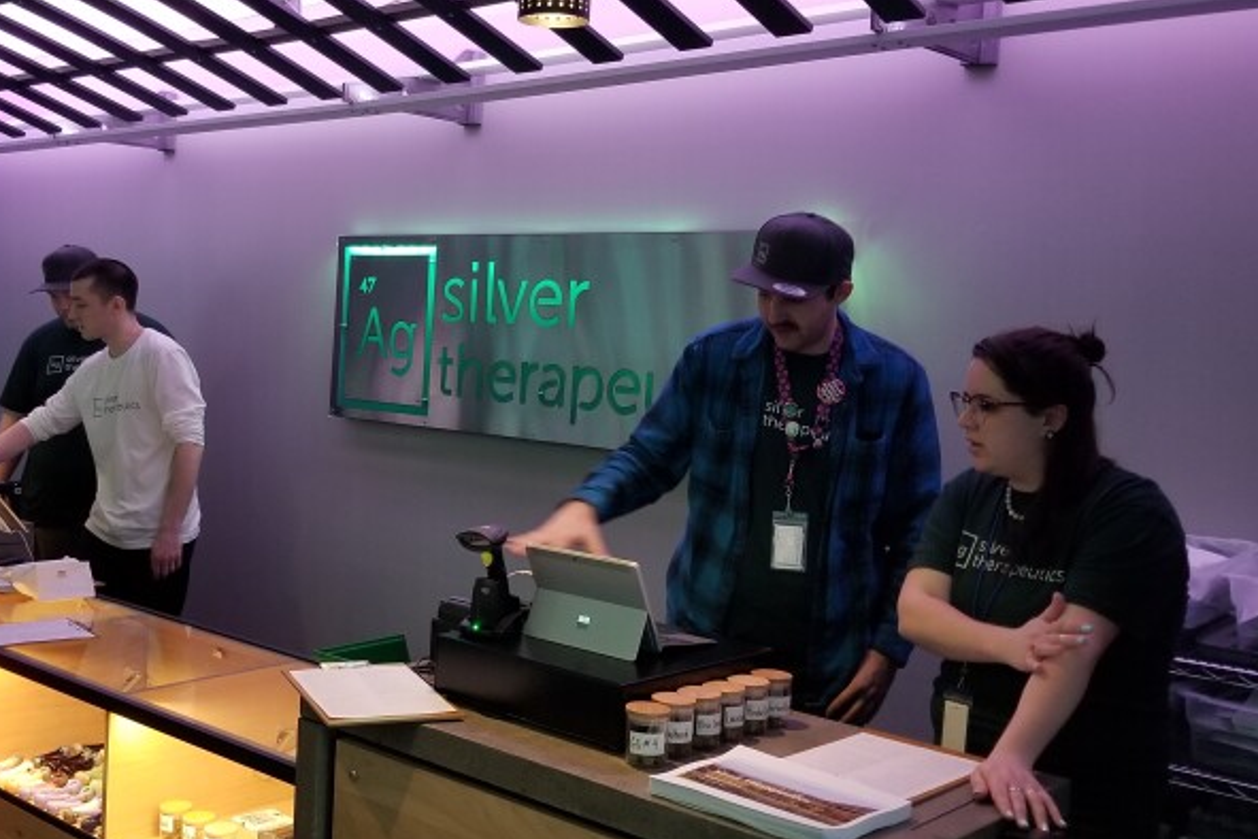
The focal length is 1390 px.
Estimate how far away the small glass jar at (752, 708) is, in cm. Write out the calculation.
Edges: (741, 674), (760, 735)
True span ≈ 10.7 cm
Span in pixels = √((760 - 741)² + (735 - 674)²) = 64 px
Depth = focal length × true span / span in pixels = 1390 × 10.7 / 64 = 232.4 cm
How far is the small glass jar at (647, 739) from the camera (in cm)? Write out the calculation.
Edges: (650, 699), (650, 770)
True span ≈ 10.8 cm
Span in pixels = 770 - 699 = 71 px
Depth = focal length × true span / span in pixels = 1390 × 10.8 / 71 = 211.4 cm
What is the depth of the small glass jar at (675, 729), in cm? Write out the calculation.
Edges: (664, 691), (682, 759)
True span ≈ 10.7 cm
Span in pixels = √((682 - 664)² + (759 - 691)²) = 70 px
Depth = focal length × true span / span in pixels = 1390 × 10.7 / 70 = 212.5 cm
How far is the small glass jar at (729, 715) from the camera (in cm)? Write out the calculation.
Edges: (722, 679), (740, 739)
True span ≈ 10.1 cm
Span in pixels = √((740 - 722)² + (739 - 679)²) = 63 px
Depth = focal length × true span / span in pixels = 1390 × 10.1 / 63 = 222.8 cm
